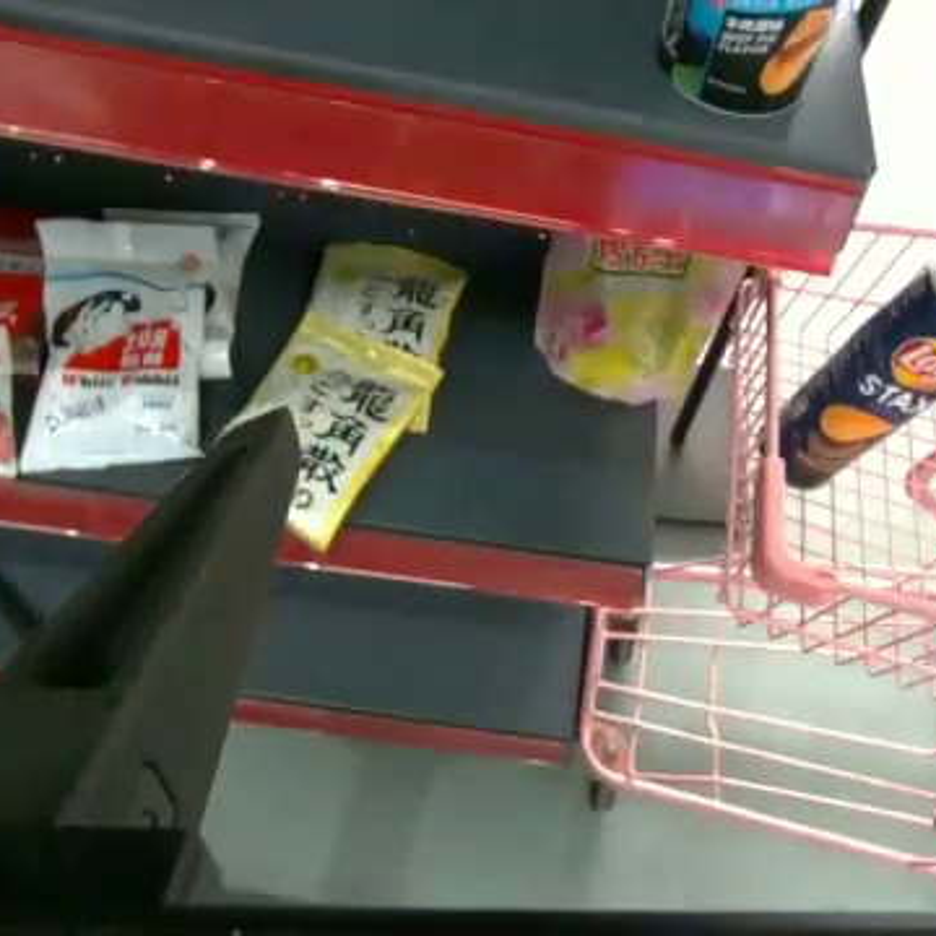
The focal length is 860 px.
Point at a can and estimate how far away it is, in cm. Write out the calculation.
Pixel: (887, 378)
Edges: (861, 326), (928, 409)
Size in pixels = sqrt((928 - 861)^2 + (409 - 326)^2) = 107 px
Physical size ≈ 6.7 cm
Depth = focal length * physical size / size in pixels = 860 * 6.7 / 107 = 53.9 cm
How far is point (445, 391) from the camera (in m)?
0.745
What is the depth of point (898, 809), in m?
1.115
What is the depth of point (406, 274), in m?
0.782
